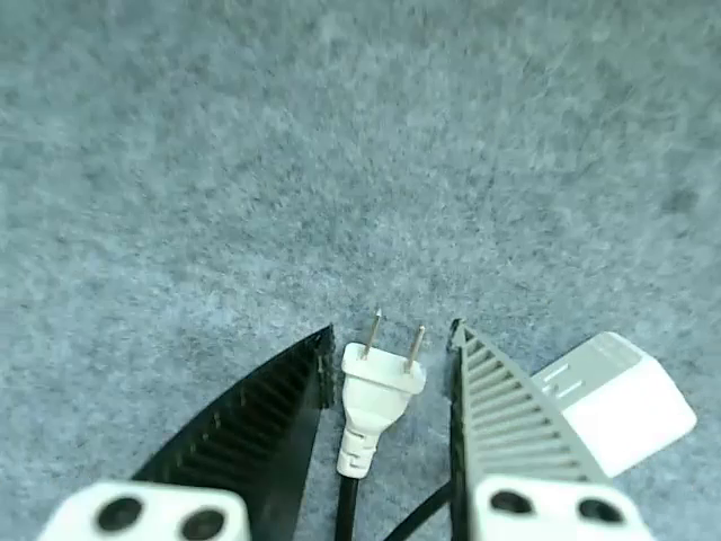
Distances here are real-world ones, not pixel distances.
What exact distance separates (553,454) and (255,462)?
0.051 meters

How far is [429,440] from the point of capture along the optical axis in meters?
0.151

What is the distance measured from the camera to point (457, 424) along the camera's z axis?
9.8 centimetres

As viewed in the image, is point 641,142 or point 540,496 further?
point 641,142

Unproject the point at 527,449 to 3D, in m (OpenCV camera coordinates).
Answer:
(0.029, 0.031, 0.087)

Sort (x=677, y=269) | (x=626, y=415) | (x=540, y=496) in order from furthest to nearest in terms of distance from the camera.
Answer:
(x=677, y=269), (x=626, y=415), (x=540, y=496)

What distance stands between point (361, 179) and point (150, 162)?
0.062 meters

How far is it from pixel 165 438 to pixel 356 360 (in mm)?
69

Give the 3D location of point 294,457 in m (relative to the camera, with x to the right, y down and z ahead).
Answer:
(-0.013, 0.038, 0.103)

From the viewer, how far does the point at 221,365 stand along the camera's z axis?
0.154 m

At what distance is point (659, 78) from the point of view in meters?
0.133

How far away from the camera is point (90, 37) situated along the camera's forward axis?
147 millimetres

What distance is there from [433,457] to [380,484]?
0.060 feet

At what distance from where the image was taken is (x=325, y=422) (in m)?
0.155

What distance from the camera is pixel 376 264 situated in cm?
14.6

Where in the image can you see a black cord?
(346, 515)

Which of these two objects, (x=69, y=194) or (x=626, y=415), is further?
(x=69, y=194)

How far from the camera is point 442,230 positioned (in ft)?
0.469
